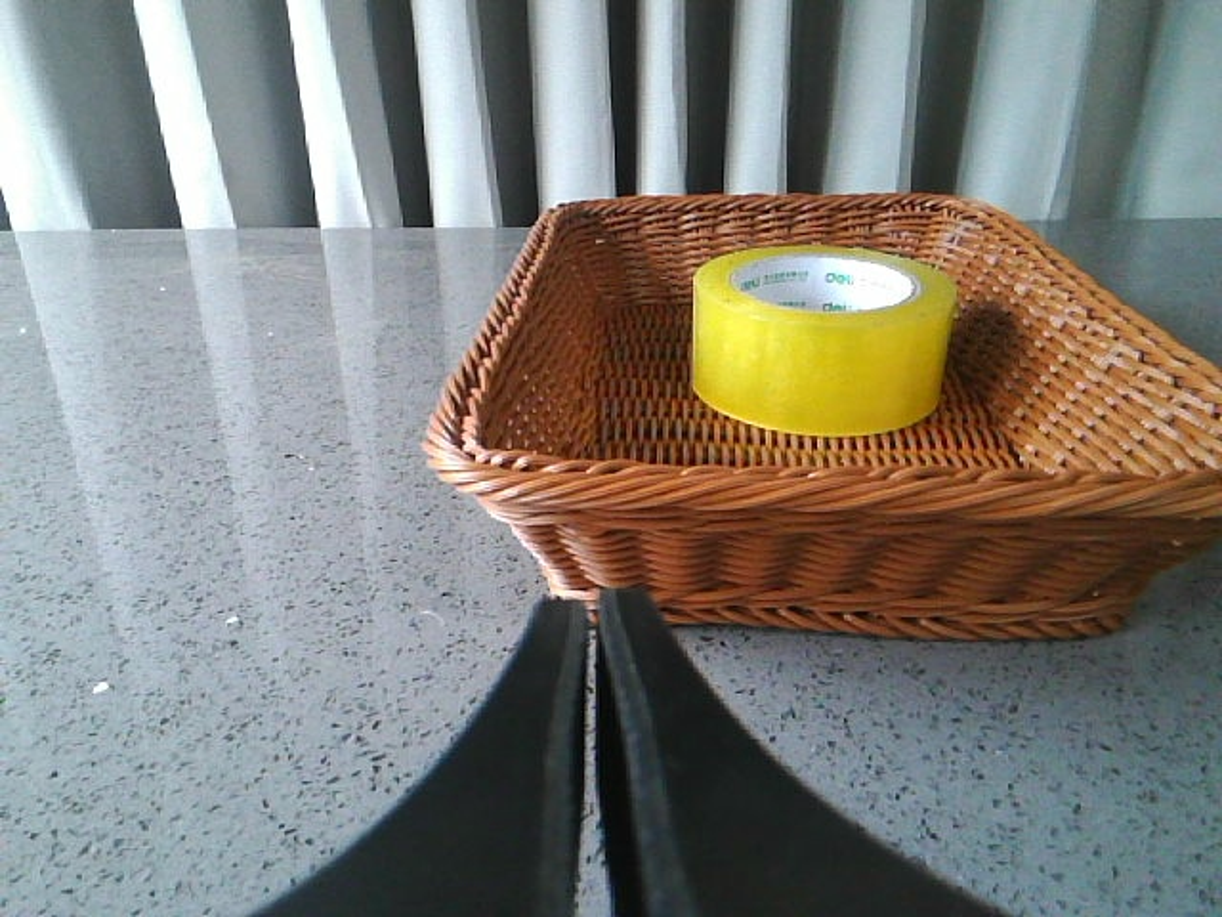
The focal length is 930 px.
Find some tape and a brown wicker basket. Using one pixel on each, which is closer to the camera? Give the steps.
Tape: at (816, 339), depth ≈ 37.5 cm
Brown wicker basket: at (1020, 514), depth ≈ 23.8 cm
Compare the depths: 23.8 < 37.5
Answer: brown wicker basket
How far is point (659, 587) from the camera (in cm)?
28.3
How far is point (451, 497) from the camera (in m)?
0.376
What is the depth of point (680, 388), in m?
0.440
